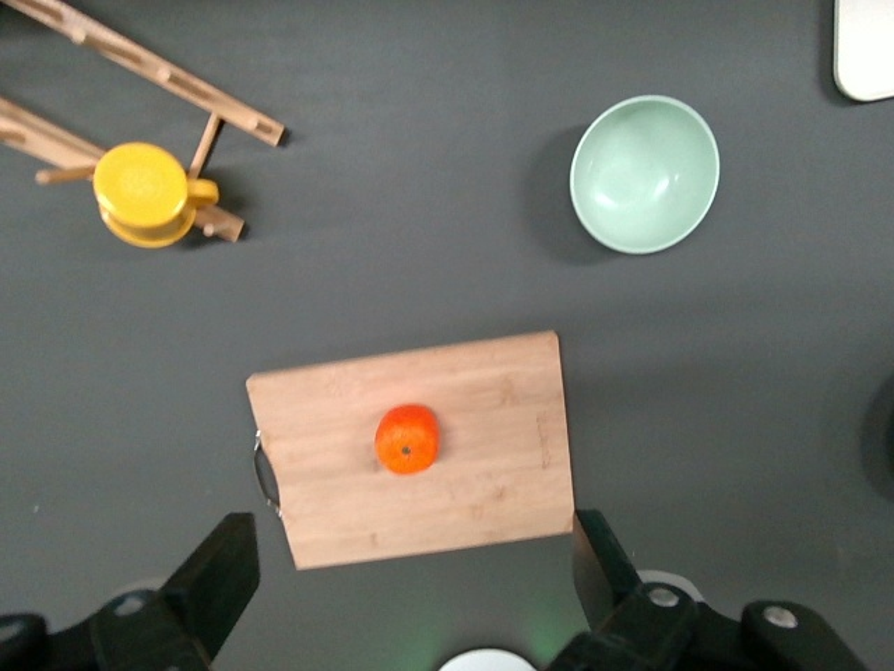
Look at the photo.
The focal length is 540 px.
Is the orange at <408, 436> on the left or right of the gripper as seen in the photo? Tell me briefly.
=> The lateral correction needed for the orange at <408, 436> is to the left.
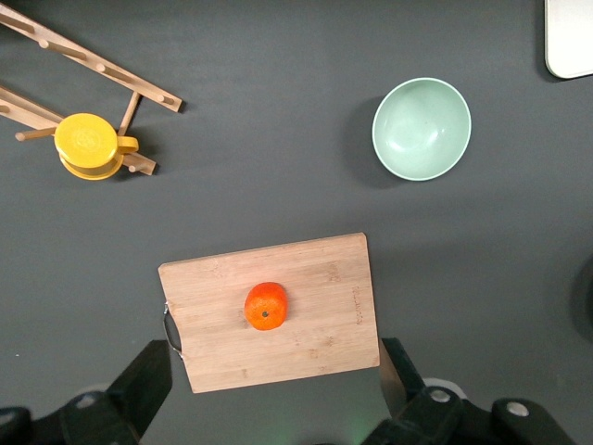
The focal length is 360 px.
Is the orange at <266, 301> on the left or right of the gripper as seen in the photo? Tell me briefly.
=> The lateral correction needed for the orange at <266, 301> is to the left.
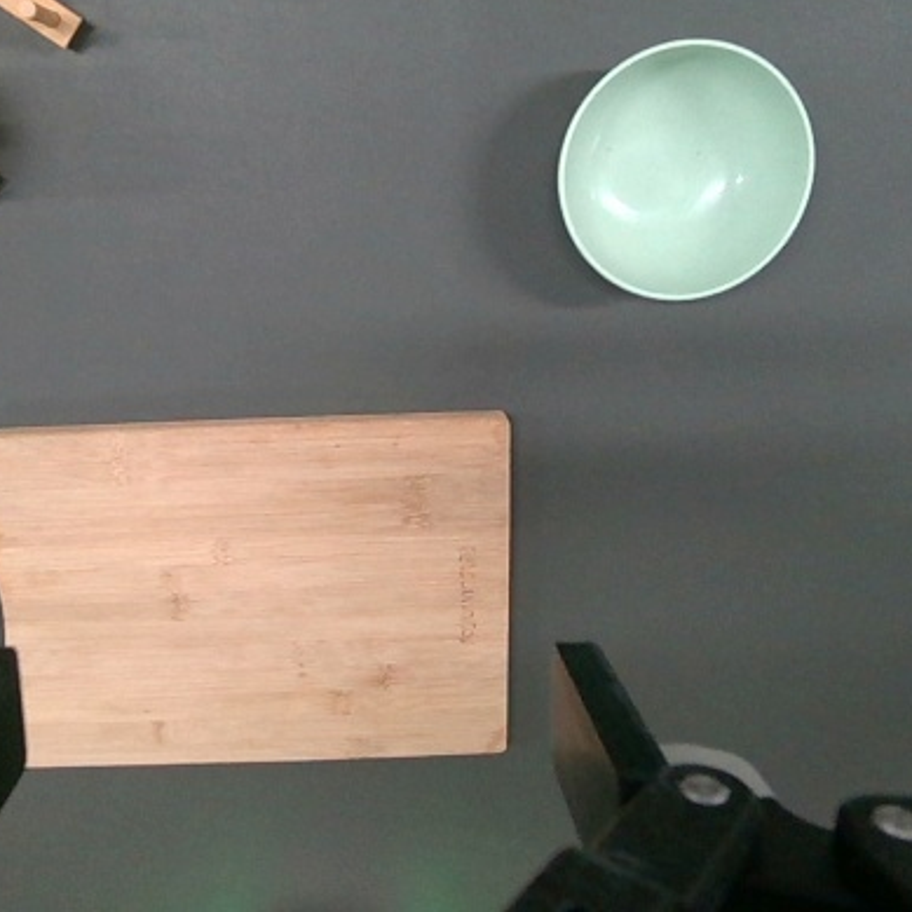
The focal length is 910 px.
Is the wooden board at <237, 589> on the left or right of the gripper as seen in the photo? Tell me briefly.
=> The lateral correction needed for the wooden board at <237, 589> is to the left.
